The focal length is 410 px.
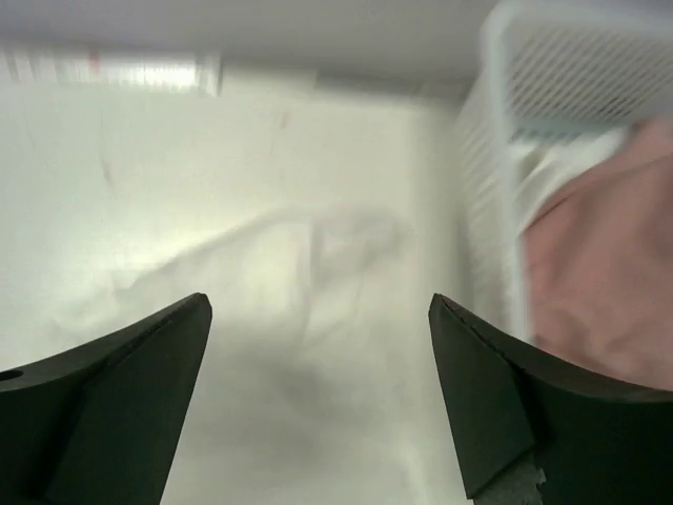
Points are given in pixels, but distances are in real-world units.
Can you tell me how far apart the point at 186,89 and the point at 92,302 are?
6.58 inches

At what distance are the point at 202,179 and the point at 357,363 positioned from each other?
17.9cm

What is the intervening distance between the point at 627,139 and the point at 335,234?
0.217 meters

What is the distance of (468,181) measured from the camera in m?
0.321

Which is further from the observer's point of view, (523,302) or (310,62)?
(310,62)

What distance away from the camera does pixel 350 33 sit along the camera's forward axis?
0.948 ft

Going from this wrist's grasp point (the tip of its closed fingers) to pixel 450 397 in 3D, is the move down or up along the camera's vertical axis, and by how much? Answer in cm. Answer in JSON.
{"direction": "down", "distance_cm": 2.6}

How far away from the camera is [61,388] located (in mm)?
70

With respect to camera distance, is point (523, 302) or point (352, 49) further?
point (352, 49)

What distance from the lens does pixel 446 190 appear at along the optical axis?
1.159ft

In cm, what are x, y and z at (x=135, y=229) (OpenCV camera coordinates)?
(-14.0, -2.0, 28.4)

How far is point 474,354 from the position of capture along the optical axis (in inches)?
4.10

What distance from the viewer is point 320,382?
0.304 m

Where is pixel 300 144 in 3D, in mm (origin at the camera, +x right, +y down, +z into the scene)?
(-29, -90, 324)

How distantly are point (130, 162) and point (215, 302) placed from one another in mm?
115

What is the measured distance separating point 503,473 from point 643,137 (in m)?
0.287

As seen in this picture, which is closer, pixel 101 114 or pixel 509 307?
pixel 509 307

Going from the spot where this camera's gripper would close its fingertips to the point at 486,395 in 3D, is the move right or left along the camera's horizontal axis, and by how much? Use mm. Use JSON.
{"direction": "right", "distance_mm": 41}

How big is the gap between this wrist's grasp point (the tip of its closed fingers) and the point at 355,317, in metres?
0.172

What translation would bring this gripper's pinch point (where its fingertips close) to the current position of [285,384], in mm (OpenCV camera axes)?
(-31, 74, 148)

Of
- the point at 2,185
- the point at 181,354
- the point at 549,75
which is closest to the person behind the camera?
the point at 181,354

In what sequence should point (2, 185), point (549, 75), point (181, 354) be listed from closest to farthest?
point (181, 354) → point (2, 185) → point (549, 75)

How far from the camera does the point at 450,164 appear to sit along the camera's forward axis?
14.08 inches

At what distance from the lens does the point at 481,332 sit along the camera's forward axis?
10.5 centimetres

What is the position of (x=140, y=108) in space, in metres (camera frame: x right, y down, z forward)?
(-0.142, -0.108, 0.295)

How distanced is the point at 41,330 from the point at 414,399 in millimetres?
266

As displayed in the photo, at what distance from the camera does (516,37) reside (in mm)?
267
